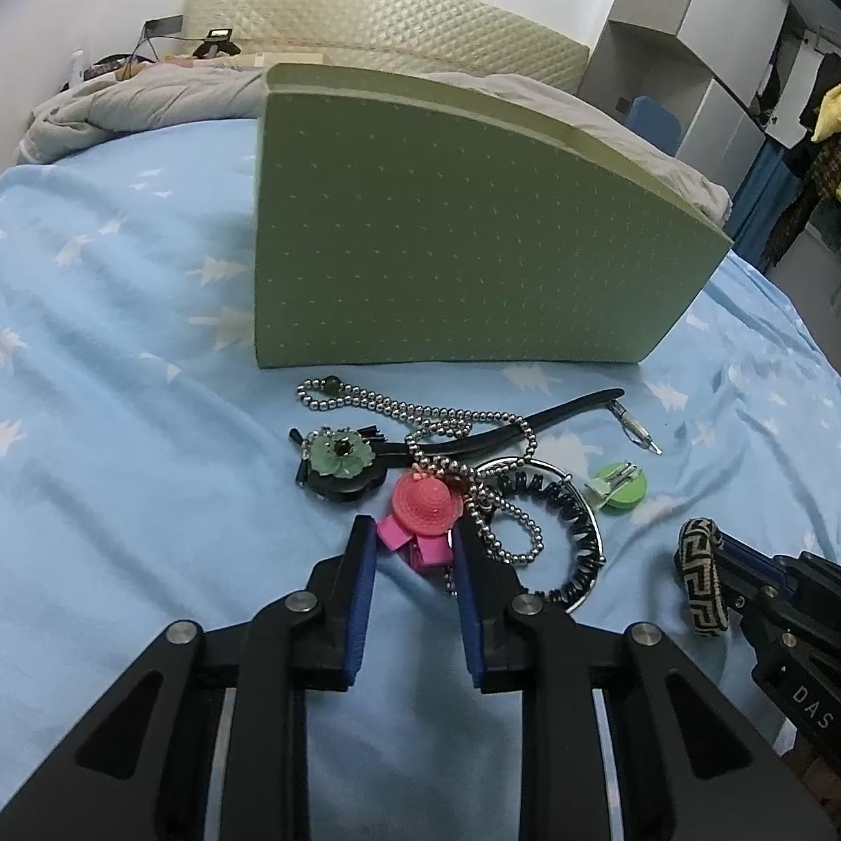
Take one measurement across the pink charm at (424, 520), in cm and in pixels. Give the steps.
Real size ≈ 2.6 cm
Opposite edges: (409, 555), (442, 481)
Size in the image = √((442 - 409)² + (555 - 481)²) = 81 px
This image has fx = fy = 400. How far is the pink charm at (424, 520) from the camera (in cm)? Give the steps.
Depth = focal length · real size / size in the image = 400 · 2.6 / 81 = 12.8 cm
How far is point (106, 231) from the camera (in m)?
0.191
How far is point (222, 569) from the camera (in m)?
0.103
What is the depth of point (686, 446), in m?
0.190
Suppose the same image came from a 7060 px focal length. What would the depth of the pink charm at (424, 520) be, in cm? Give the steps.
Depth = focal length · real size / size in the image = 7060 · 2.6 / 81 = 226.6 cm
